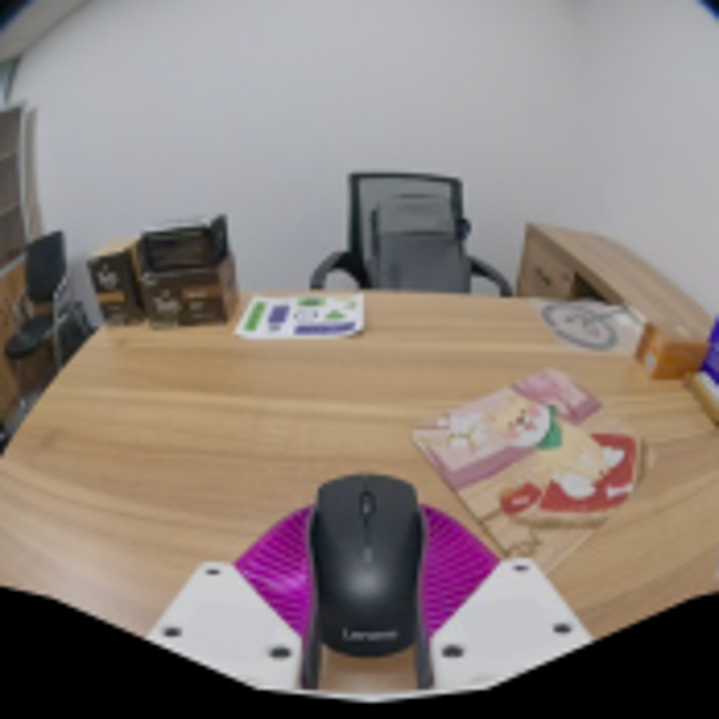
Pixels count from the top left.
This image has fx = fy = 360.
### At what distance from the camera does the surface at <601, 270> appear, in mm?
862 mm from the camera.

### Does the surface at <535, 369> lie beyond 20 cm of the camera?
Yes.

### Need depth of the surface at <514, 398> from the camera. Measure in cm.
Looks like 41.7 cm.

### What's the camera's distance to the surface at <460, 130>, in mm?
1333 mm or so.

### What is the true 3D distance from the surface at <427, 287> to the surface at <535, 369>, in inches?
The distance is about 28.0 in.

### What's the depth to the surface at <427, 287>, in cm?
The camera is 113.6 cm from the surface at <427, 287>.

